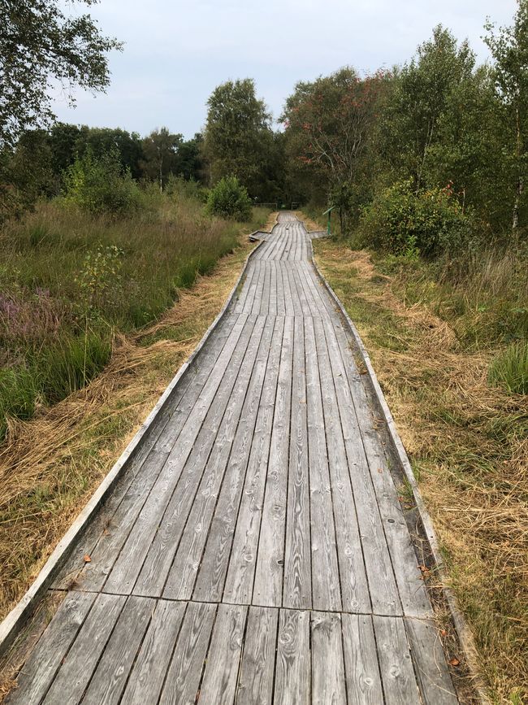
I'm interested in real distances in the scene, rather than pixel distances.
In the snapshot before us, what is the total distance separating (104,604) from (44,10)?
11.0 m

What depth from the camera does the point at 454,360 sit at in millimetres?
4730

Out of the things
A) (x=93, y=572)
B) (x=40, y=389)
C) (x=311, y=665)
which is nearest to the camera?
(x=311, y=665)

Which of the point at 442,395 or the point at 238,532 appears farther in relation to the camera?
the point at 442,395

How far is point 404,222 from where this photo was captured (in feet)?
33.9

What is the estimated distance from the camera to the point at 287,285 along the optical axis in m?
9.28

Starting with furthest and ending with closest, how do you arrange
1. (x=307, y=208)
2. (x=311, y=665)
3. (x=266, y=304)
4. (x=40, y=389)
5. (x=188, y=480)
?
(x=307, y=208), (x=266, y=304), (x=40, y=389), (x=188, y=480), (x=311, y=665)

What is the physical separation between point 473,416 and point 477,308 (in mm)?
2665

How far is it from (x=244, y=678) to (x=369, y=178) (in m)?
18.3

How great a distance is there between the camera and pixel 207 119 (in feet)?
102

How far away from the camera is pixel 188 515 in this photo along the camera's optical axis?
2.66 metres

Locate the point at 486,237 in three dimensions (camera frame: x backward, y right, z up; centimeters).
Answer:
(-1131, 636, 329)

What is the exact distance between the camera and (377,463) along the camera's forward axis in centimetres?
321

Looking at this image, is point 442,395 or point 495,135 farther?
point 495,135

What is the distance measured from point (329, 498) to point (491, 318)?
3.96 metres

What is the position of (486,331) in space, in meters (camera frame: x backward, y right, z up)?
(-5.21, 2.92, 0.28)

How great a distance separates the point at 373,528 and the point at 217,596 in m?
1.08

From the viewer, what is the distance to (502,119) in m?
10.8

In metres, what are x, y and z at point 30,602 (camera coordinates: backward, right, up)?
(-2.00, -1.18, -1.26)

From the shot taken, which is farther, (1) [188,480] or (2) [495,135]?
(2) [495,135]

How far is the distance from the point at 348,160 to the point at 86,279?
59.6 ft

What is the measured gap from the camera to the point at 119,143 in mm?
44438

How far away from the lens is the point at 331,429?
12.0 ft
